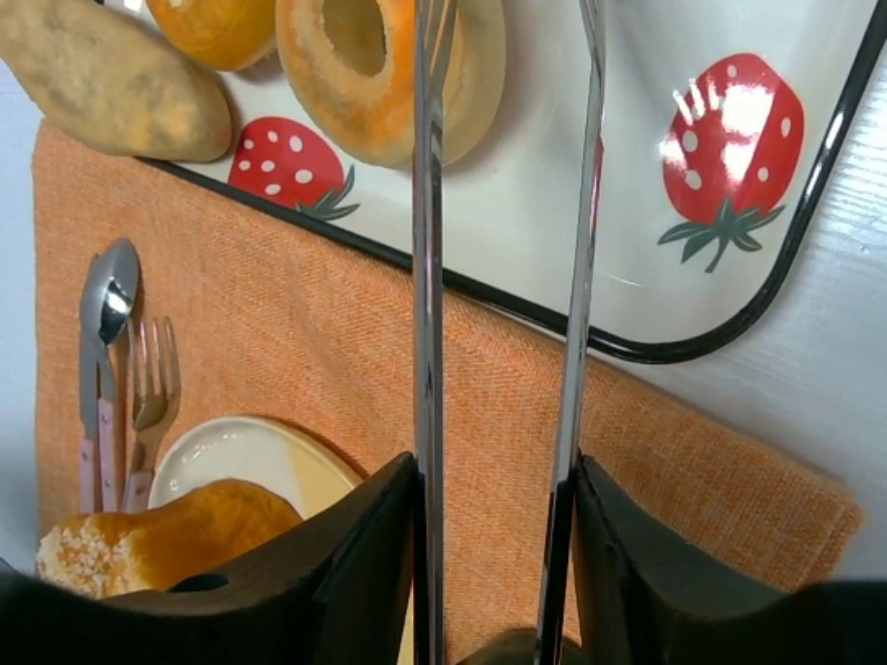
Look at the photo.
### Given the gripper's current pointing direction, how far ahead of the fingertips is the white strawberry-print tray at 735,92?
0.116 m or so.

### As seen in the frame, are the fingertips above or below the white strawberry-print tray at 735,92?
In the frame, the fingertips are below the white strawberry-print tray at 735,92.

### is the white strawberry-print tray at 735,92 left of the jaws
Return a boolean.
false

